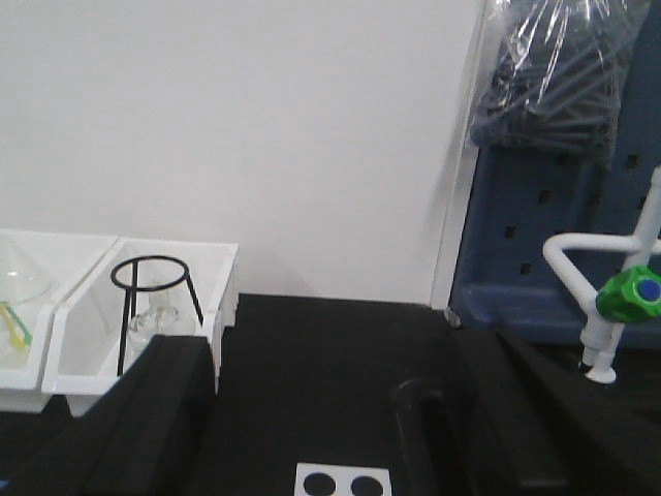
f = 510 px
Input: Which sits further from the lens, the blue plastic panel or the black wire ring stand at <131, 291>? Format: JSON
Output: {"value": "blue plastic panel"}
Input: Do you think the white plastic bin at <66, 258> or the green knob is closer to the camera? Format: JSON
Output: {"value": "green knob"}
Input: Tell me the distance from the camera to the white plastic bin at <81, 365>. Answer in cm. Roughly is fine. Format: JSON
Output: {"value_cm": 54}
